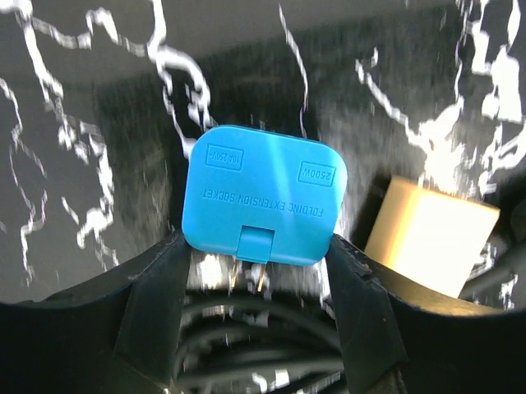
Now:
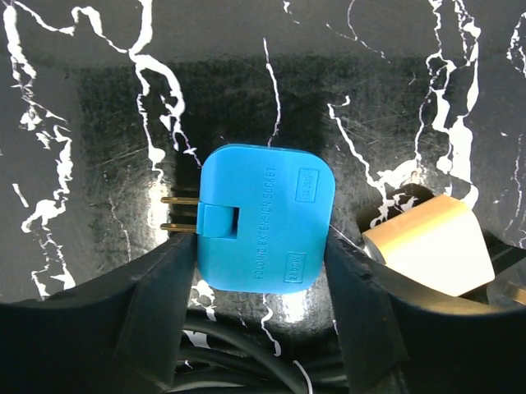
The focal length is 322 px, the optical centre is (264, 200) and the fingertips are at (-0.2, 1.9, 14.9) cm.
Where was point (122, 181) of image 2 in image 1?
[162, 182]
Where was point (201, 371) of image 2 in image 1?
[256, 344]
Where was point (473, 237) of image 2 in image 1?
out of view
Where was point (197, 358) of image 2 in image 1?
[252, 334]
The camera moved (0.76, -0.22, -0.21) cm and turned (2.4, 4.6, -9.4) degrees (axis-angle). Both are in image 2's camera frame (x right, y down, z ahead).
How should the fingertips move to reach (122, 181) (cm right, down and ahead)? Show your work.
Match in image 1: (162, 182)
Lens distortion: small
With the camera's turn undone = (162, 182) rotated by (-2.4, -4.6, 9.4) degrees = (137, 176)
Disparity in x = 137 - 122 = 15 px
Pixels from centre = 137 - 264 = -127 px
Depth = (focal length * move right - pixels from centre * move ahead) / disparity = (322 * 0.76 - (-127) * (-0.21)) / 15 = (244.72 - 26.67) / 15 = 218.05 / 15 = 14.5 cm
Right of the camera = (x - centre x) * depth / focal length = (122 - 264) * 14.5 / 322 = -6.4 cm
Down from the camera = (y - centre y) * depth / focal length = (181 - 200) * 14.5 / 322 = -0.9 cm
From the fingertips = (right, down, depth) - fingertips = (-6.4, -0.9, 14.5) - (-0.2, 1.9, 14.9) = (-6.2, -2.8, -0.4) cm
Between the fingers? no
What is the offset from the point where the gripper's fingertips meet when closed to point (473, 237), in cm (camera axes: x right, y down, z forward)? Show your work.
Match in image 1: out of view, so can't triangulate
Depth: about 13.5 cm
Right of the camera = (x - centre x) * depth / focal length = (473 - 264) * 13.5 / 322 = 8.8 cm
Down from the camera = (y - centre y) * depth / focal length = (237 - 200) * 13.5 / 322 = 1.6 cm
From the fingertips = (right, down, depth) - fingertips = (8.8, 1.6, 13.5) - (-0.2, 1.9, 14.9) = (9.0, -0.3, -1.4) cm
Between the fingers? no
